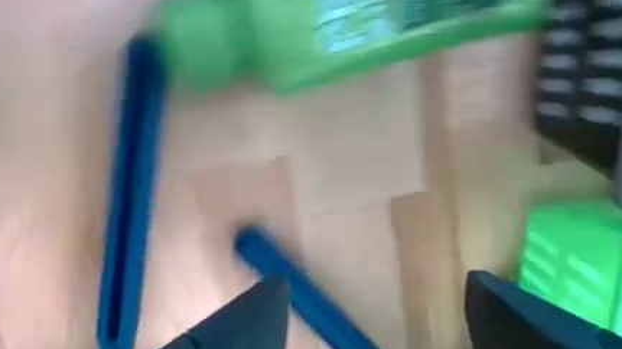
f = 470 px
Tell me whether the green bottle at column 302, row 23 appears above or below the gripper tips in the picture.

In the picture, the green bottle at column 302, row 23 is above the gripper tips.

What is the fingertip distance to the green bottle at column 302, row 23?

The fingertips are 2.7 inches from the green bottle at column 302, row 23.

